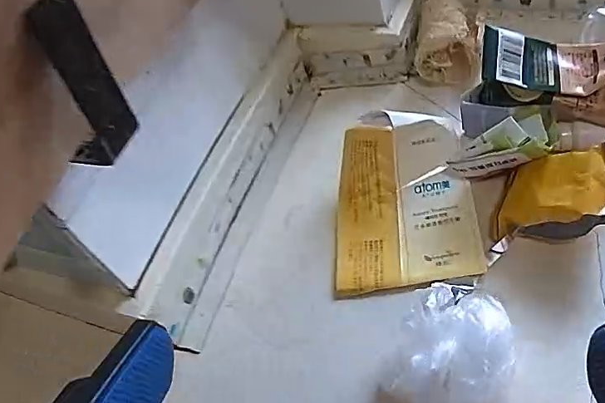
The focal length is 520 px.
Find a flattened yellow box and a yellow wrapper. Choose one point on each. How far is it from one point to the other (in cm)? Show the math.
Flattened yellow box: at (402, 211), depth ≈ 32.2 cm
Yellow wrapper: at (560, 190), depth ≈ 26.8 cm
Gap across the image ≈ 8.4 cm
Depth gap = 32.2 − 26.8 = 5.4 cm
Distance = √(gap across the image² + depth gap²) = √(8.4² + 5.4²) = 10.0 cm
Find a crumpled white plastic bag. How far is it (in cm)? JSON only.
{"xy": [452, 365], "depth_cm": 21.3}
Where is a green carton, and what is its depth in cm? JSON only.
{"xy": [514, 61], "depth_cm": 29.7}
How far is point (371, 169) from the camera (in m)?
0.321
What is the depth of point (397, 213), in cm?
32.2
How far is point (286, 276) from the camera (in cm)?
31.1
